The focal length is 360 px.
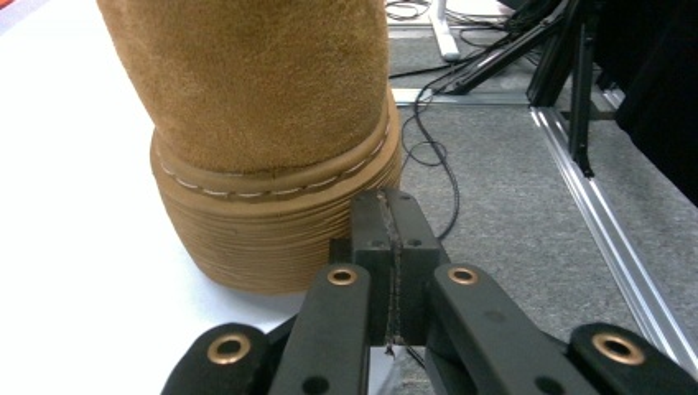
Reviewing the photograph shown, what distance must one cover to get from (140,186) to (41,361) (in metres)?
0.076

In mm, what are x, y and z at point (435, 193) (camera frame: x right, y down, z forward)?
(242, -9, 996)

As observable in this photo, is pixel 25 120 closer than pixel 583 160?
Yes

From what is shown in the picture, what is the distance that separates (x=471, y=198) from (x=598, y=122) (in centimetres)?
59.3

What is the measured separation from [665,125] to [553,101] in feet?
1.280

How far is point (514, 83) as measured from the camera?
1.331 meters

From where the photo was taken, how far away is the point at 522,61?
1415mm

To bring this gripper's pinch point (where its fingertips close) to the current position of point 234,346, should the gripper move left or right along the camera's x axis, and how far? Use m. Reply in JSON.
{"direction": "left", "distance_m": 0.027}

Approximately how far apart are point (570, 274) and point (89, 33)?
37.75 inches

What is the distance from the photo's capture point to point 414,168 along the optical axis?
1.061 metres

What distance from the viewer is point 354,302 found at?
0.064 metres

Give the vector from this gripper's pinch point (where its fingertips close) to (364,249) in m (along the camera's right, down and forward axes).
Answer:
(-0.005, 0.005, -0.034)

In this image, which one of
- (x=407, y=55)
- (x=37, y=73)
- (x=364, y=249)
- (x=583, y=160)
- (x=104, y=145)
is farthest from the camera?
(x=407, y=55)

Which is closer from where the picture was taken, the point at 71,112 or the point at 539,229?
the point at 71,112

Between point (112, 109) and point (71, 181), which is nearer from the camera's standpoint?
point (71, 181)

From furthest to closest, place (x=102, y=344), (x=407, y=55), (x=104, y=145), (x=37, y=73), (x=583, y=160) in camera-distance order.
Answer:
1. (x=407, y=55)
2. (x=583, y=160)
3. (x=37, y=73)
4. (x=104, y=145)
5. (x=102, y=344)

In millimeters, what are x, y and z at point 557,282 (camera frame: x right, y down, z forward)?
(482, 197, 820)

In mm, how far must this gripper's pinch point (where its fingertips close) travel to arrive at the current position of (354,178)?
15

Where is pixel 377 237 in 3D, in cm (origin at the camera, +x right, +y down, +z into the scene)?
(0.7, 0.9, 8.3)

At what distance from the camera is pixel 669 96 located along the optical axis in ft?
2.789

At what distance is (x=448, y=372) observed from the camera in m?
0.068

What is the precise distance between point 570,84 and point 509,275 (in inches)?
31.29

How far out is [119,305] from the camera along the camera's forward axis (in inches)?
5.09

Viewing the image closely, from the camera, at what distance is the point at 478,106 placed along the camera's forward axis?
1.245 meters

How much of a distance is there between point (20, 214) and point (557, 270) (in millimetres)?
947

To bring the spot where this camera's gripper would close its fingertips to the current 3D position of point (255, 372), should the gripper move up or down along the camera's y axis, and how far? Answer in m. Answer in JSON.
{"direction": "down", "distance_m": 0.019}

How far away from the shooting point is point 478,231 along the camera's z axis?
35.84 inches
